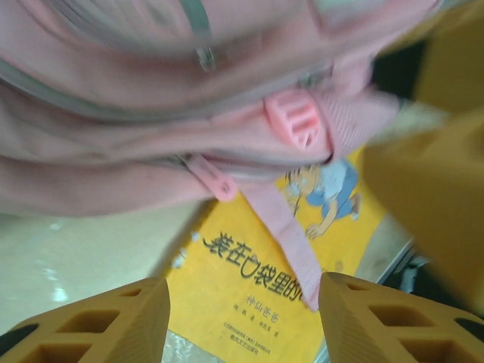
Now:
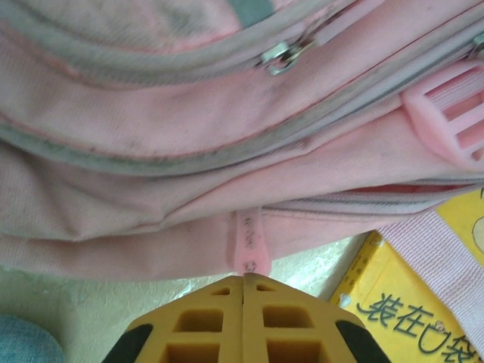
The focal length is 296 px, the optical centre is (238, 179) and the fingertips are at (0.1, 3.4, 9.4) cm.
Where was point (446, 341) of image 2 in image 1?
[257, 268]
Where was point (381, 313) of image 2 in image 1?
[218, 246]
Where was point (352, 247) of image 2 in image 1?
[197, 209]
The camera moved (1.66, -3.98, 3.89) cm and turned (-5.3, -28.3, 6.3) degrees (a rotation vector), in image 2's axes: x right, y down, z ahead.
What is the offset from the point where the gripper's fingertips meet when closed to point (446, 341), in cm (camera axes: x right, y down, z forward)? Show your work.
In image 1: (257, 268)
Lens distortion: small
Corrected for the turn = (257, 268) rotated by (5.3, 28.3, -6.3) degrees = (430, 240)
Parallax in y = 240 − 341 = -101 px
Pixels from centre = 240 − 179 = 61 px
Depth = (focal length × move down − pixels from centre × move ahead) / parallax = (296 × (-3.98) − 61 × 3.89) / (-101) = (-1178.08 − 237.29) / (-101) = -1415.37 / (-101) = 14.0 cm
Right of the camera = (x − centre x) × depth / focal length = (446 − 238) × 14.0 / 296 = 9.8 cm
Down from the camera = (y − centre y) × depth / focal length = (341 − 179) × 14.0 / 296 = 7.7 cm
From the fingertips = (right, down, depth) − fingertips = (9.8, 7.7, 14.0) − (0.1, 3.4, 9.4) = (9.7, 4.3, 4.6) cm
Between the fingers? no
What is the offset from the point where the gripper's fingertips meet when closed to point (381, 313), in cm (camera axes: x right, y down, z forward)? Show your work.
In image 1: (218, 246)
Lens distortion: small
Corrected for the turn = (218, 246) rotated by (5.3, 28.3, -6.3) degrees = (378, 216)
Parallax in y = 216 − 313 = -97 px
Pixels from centre = 216 − 179 = 37 px
Depth = (focal length × move down − pixels from centre × move ahead) / parallax = (296 × (-3.98) − 37 × 3.89) / (-97) = (-1178.08 − 143.93) / (-97) = -1322.01 / (-97) = 13.6 cm
Right of the camera = (x − centre x) × depth / focal length = (381 − 238) × 13.6 / 296 = 6.6 cm
Down from the camera = (y − centre y) × depth / focal length = (313 − 179) × 13.6 / 296 = 6.2 cm
From the fingertips = (right, down, depth) − fingertips = (6.6, 6.2, 13.6) − (0.1, 3.4, 9.4) = (6.5, 2.8, 4.2) cm
Between the fingers? no
